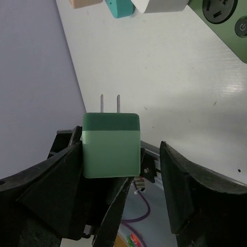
L/R offset to the plug @ column 111, row 146 from the tips?

0.5 cm to the left

Could you estimate how far the plug @ column 111, row 146 is from the camera?

13.7 cm

Need to know: does aligning with the green power strip @ column 238, row 25 require a leftward move of the jaws?

no

How deep is the green power strip @ column 238, row 25 relative to the fingertips, in the gripper's pointing direction?

10.3 cm

